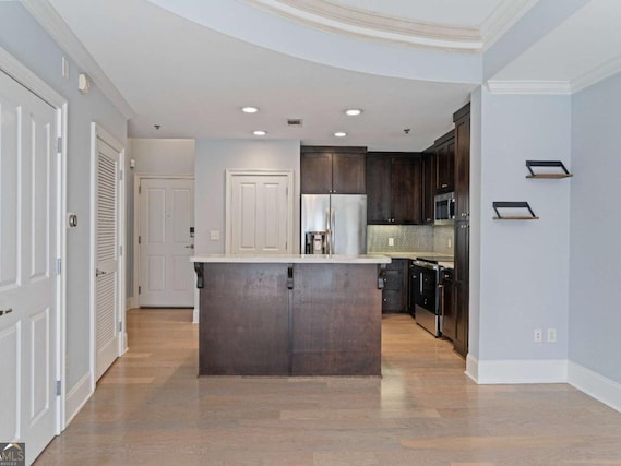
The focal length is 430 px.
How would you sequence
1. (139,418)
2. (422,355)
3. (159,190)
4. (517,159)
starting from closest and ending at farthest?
(139,418), (517,159), (422,355), (159,190)

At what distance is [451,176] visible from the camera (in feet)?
17.0

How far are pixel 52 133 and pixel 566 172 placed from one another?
3.81 meters

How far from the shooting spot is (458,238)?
4.27m

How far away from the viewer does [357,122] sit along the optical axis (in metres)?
4.84

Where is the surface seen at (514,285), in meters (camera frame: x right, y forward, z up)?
(1.71, 3.62, -0.44)

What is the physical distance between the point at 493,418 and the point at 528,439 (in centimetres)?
30

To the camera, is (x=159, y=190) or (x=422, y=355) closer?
(x=422, y=355)

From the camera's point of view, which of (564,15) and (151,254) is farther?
(151,254)

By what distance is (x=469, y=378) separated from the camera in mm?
3764

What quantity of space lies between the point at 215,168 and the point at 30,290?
3675 mm

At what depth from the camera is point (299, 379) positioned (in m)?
3.74

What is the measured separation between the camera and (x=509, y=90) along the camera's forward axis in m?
3.58

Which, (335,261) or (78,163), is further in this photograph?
(335,261)

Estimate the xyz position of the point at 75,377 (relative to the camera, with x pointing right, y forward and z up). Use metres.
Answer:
(-1.68, 3.04, -1.03)

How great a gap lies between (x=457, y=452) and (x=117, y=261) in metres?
3.40

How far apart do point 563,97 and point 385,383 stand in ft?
9.32

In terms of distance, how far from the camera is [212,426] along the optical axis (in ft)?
9.29

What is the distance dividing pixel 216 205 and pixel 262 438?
12.1ft

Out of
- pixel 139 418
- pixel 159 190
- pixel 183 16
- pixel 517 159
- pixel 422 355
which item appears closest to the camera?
pixel 183 16

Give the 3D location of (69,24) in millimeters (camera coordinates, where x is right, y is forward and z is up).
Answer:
(-1426, 2511, 1232)

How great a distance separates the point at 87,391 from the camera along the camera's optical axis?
3255 mm

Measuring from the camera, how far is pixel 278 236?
19.3ft
